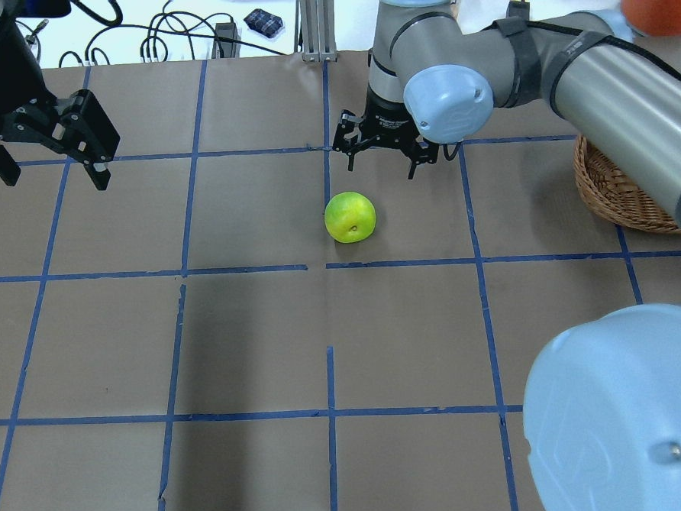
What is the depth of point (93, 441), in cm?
78.4
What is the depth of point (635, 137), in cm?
40.6
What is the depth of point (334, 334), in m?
0.833
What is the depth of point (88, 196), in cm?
96.9
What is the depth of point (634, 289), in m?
0.838
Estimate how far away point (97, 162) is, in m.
0.484
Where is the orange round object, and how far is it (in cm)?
(659, 17), 109.7 cm
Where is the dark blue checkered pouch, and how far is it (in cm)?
(265, 24), 121.0 cm
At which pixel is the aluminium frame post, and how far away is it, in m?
(317, 17), 0.973 m
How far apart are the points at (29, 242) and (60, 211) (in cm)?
7.6
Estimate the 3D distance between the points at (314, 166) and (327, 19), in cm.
27.2
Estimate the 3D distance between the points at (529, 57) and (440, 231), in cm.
41.8
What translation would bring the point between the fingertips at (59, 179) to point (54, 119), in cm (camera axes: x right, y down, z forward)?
3.7, -3.4, -8.5
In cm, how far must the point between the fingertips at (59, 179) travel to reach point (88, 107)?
11.6
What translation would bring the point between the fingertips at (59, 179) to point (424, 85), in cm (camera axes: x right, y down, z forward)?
35.3, -8.6, -1.7
